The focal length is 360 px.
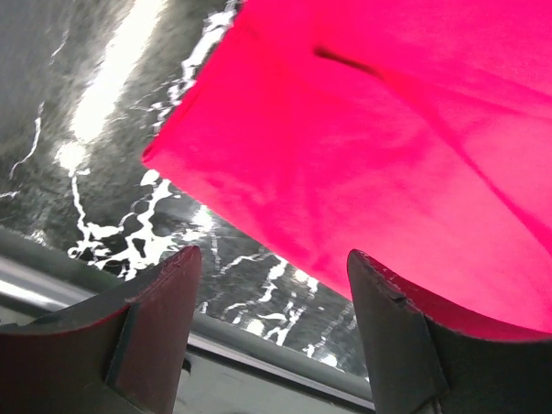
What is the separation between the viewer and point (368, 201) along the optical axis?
25.2 cm

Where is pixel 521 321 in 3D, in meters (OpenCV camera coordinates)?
(0.235, 0.110, 0.335)

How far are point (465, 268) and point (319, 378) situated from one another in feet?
0.56

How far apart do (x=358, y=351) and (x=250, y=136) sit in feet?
0.75

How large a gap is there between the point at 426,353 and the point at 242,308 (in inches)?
8.91

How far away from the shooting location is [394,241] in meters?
0.27

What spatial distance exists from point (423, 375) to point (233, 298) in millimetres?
218

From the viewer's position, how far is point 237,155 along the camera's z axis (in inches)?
8.90

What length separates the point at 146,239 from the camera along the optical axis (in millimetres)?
247

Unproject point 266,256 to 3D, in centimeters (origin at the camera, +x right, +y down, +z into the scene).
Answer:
(-0.7, 3.7, 26.6)

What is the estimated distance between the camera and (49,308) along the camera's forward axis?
261 millimetres

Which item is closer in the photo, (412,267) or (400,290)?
(400,290)

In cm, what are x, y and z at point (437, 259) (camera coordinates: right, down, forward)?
(13.0, 4.3, 28.6)

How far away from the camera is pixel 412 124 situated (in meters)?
0.23

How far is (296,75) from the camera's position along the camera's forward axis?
0.21 metres

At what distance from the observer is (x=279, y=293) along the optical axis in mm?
285

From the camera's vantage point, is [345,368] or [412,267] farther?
[345,368]

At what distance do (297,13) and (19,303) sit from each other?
0.27 m

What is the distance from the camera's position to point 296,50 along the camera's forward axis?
20.3 cm

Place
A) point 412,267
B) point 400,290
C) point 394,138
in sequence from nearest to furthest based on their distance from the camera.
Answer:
point 400,290 < point 394,138 < point 412,267

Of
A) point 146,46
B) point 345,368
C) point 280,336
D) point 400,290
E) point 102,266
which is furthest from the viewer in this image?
point 345,368

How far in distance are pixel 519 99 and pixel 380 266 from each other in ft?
0.62

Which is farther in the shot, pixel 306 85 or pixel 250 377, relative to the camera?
pixel 250 377
